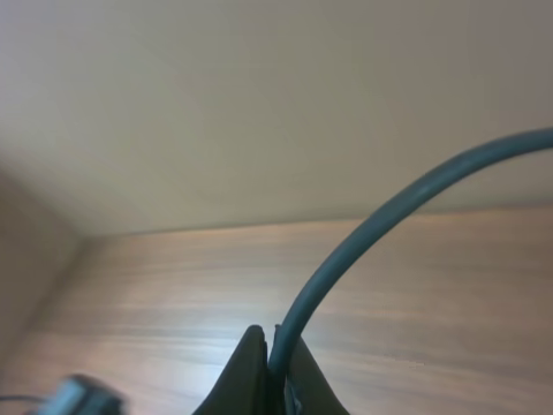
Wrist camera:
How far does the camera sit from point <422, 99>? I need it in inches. 17.8
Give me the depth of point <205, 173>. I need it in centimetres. 69.1
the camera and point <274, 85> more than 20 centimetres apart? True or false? True
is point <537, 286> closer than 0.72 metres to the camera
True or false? True
